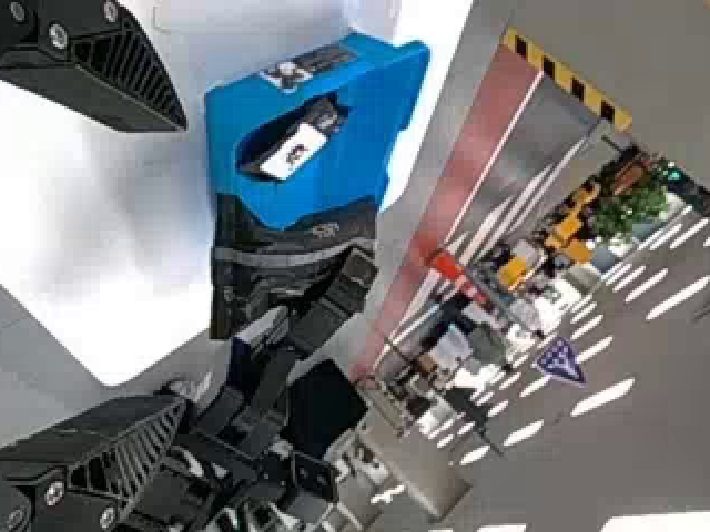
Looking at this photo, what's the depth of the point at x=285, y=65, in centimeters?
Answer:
Looks like 42.4 cm.
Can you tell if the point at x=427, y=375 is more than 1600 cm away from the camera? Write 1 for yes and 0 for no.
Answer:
0
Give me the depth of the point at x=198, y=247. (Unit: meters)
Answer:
Close to 0.551 m.
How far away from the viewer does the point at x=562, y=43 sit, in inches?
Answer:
90.2 in or so.
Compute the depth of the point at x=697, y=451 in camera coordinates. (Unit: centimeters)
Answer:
About 338.3 cm.
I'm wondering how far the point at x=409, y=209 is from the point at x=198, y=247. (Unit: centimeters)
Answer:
Looks like 304.8 cm.
